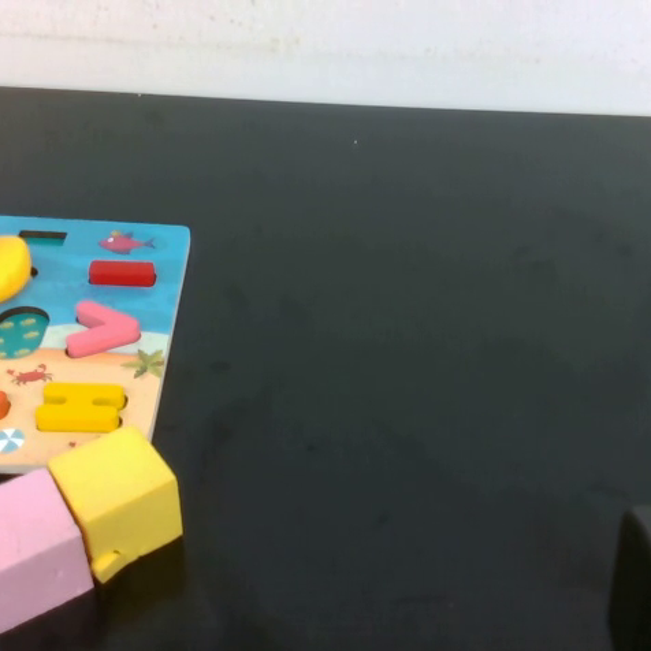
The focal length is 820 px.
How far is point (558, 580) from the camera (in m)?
0.32
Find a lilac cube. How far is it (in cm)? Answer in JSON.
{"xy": [18, 546], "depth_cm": 26.5}
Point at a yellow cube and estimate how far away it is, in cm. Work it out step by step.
Location: (118, 499)
Endpoints: (98, 440), (147, 553)
Size in pixels = sqrt((147 - 98)^2 + (553 - 440)^2) = 123 px
Physical size ≈ 4.5 cm
Distance from the camera = focal length * physical size / size in pixels = 820 * 4.5 / 123 = 30.0 cm
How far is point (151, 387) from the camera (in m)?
0.36
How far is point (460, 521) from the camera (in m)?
0.33
